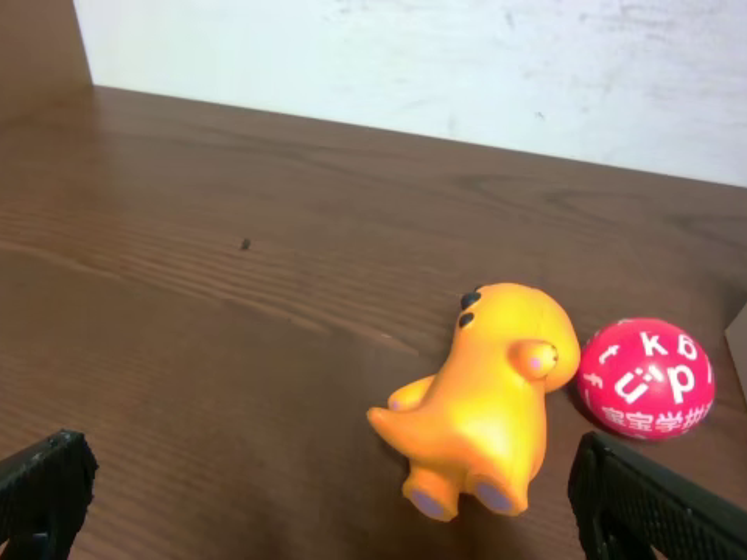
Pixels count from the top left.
> Exercise: find the lateral displacement from the fingertips to the orange dinosaur. (in meters) Format: JSON Use signs: + is left.
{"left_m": -0.058}
> How far forward of the tool tip is the orange dinosaur, along the tool axis, in meters? Format: JSON
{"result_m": 0.092}
> Report the distance the red ball lies ahead of the fingertips along the gripper's heading. (in meters) Format: JSON
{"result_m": 0.128}
> How far apart sideways are the gripper tips and the red ball, and in what direction, in meters? Format: JSON Use signs: + is left.
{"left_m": -0.158}
